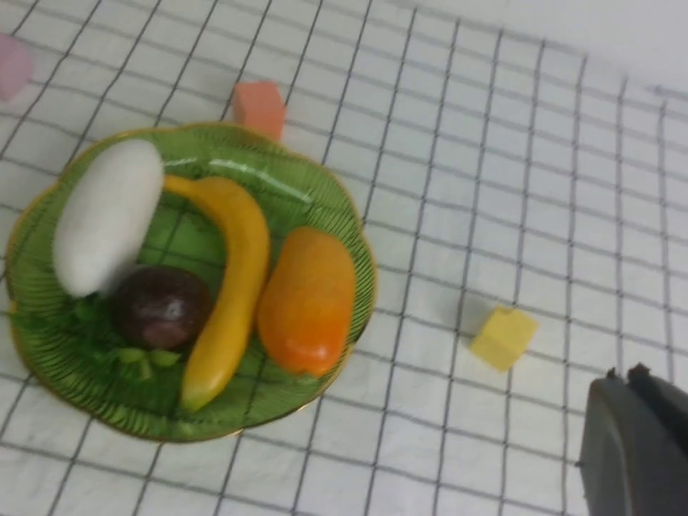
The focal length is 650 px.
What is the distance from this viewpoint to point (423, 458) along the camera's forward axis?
0.47m

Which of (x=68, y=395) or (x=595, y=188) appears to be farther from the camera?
(x=595, y=188)

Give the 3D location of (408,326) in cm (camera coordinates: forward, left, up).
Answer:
(52.2, -5.2, -5.5)

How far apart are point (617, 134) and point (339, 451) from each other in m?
0.45

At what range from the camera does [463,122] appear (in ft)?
2.12

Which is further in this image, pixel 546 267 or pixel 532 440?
pixel 546 267

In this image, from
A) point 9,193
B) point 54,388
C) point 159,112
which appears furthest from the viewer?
point 159,112

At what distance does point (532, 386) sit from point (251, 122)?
32.0 cm

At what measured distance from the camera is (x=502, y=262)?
569 mm

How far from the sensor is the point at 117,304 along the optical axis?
1.431 ft

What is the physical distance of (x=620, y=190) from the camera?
0.64 metres

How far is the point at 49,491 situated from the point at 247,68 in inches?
15.92

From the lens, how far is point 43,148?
21.56 inches

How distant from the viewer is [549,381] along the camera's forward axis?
51.8 centimetres

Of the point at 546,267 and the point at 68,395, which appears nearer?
the point at 68,395

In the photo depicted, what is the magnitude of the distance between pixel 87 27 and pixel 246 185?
24.1 cm

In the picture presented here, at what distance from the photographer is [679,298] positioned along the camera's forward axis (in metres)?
0.58

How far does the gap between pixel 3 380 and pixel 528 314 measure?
1.306 feet

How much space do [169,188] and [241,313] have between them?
135 mm

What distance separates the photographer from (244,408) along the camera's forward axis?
1.459ft

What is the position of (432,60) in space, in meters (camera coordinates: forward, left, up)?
(0.685, -0.093, 0.208)

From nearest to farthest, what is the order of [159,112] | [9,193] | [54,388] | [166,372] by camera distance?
[54,388]
[166,372]
[9,193]
[159,112]

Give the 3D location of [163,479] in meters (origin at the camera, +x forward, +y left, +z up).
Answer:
(0.430, 0.117, -0.145)
